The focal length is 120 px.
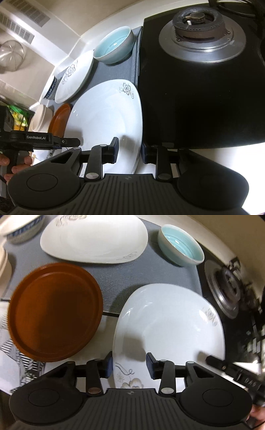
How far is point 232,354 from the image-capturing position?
269mm

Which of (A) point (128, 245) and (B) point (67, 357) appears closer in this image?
(B) point (67, 357)

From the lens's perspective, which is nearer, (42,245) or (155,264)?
(42,245)

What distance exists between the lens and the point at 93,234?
190mm

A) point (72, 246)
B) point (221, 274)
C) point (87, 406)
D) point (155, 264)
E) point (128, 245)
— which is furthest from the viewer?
point (221, 274)

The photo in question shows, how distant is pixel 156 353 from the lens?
17.6 centimetres

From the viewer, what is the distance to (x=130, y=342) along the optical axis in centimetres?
15.5

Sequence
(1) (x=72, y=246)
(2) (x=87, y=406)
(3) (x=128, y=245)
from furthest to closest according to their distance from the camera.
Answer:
(3) (x=128, y=245), (1) (x=72, y=246), (2) (x=87, y=406)

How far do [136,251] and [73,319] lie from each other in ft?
0.50

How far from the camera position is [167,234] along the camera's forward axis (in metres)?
0.23

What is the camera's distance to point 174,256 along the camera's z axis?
0.21m

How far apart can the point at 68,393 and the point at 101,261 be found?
173 mm

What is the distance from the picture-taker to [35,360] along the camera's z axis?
0.404 ft

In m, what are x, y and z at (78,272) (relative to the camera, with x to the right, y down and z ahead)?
(-0.081, -0.081, 0.163)

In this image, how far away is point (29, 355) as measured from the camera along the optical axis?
0.12 m

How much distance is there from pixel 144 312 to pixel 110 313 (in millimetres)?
50

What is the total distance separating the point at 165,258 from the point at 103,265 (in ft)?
0.47

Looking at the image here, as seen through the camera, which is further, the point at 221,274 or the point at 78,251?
the point at 221,274

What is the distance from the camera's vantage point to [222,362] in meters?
0.16

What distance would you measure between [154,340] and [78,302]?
0.12 metres

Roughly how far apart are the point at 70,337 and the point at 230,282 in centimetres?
42.6

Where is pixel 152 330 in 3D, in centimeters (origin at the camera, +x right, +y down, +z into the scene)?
(3.0, 0.6, 17.7)

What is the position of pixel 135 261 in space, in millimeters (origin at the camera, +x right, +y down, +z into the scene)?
(7, -121, 211)
